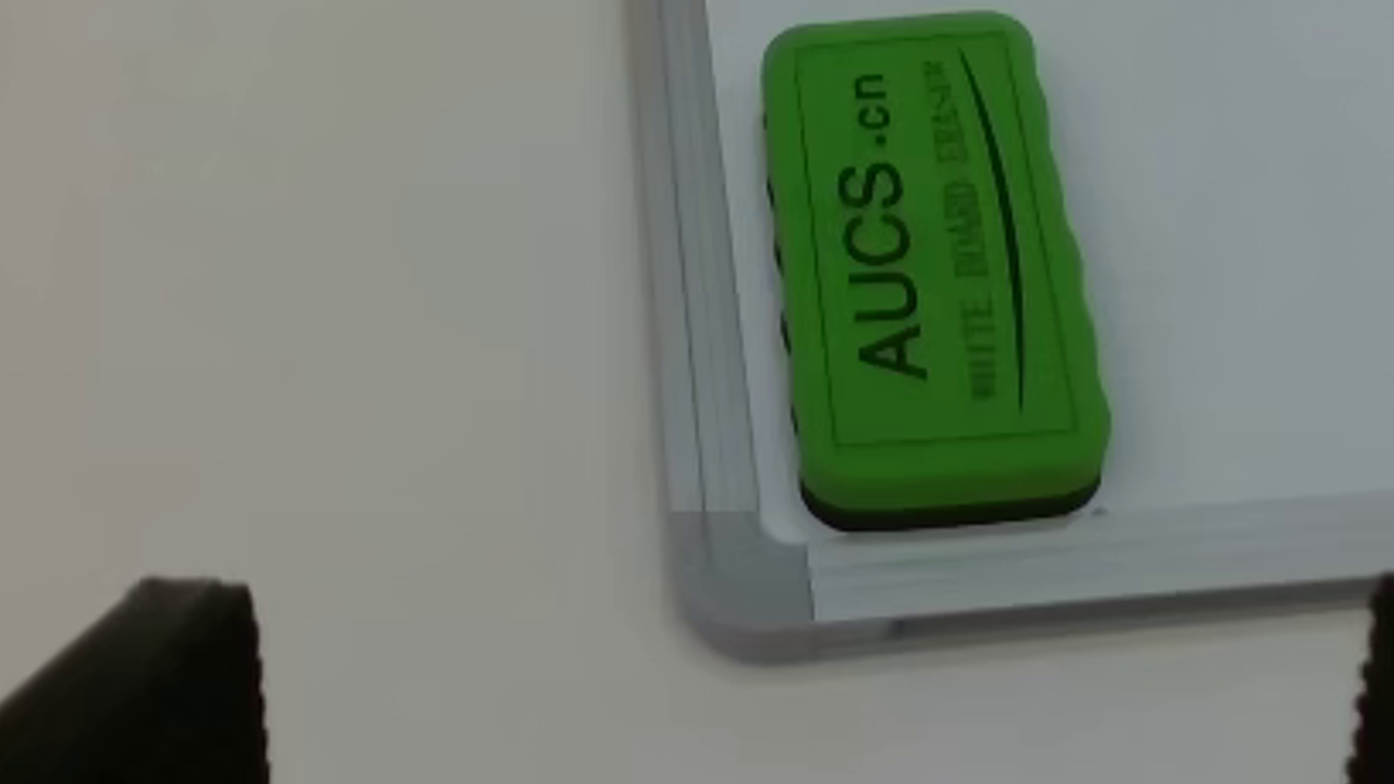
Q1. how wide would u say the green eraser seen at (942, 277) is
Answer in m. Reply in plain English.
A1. The true width of the green eraser seen at (942, 277) is 0.06 meters.

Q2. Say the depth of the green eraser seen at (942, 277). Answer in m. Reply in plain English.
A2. The green eraser seen at (942, 277) appears at a camera distance of 0.40 meters.

